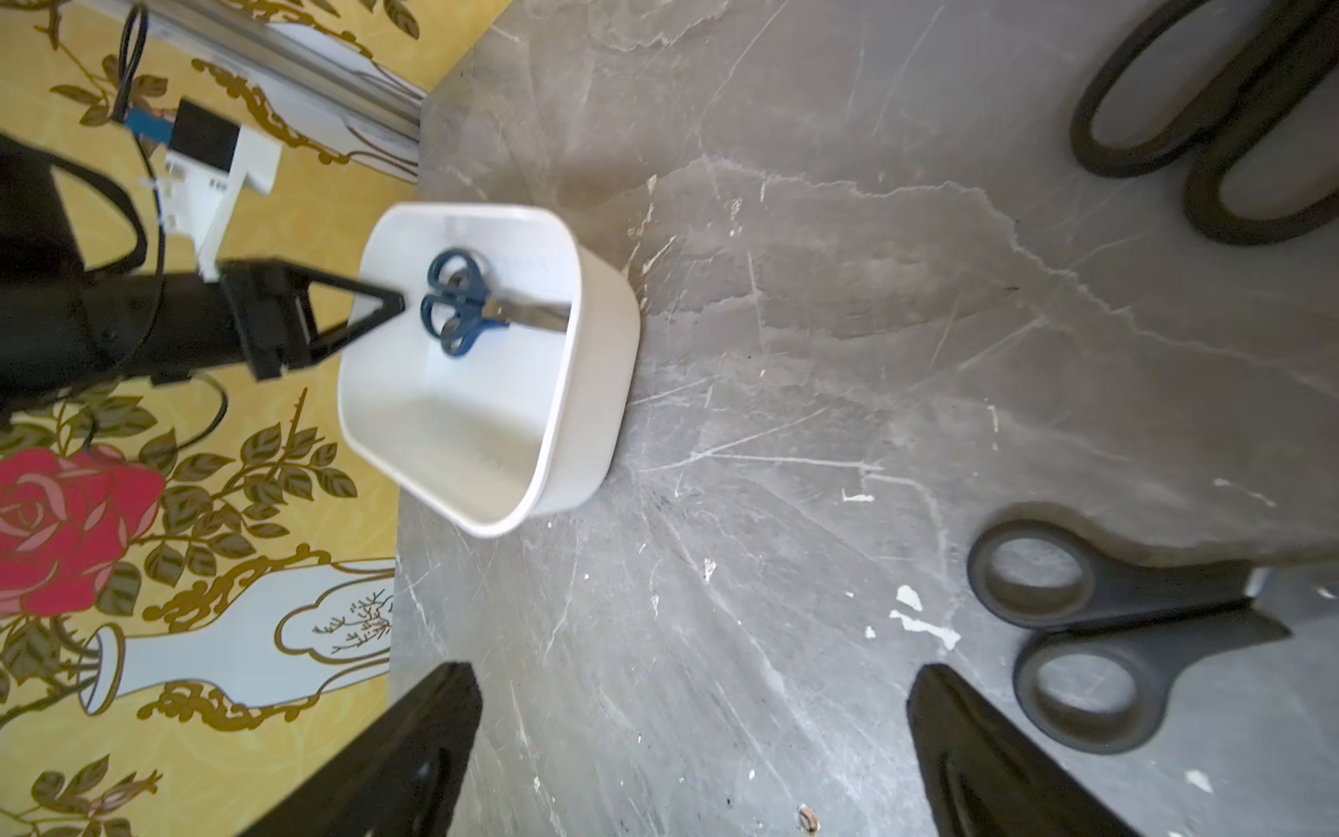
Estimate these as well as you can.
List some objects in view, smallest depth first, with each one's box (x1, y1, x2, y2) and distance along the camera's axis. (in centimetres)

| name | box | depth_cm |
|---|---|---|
| black-handled scissors | [967, 520, 1339, 754] | 13.5 |
| white plastic container | [338, 203, 640, 538] | 33.8 |
| blue-handled scissors | [420, 248, 507, 356] | 34.4 |

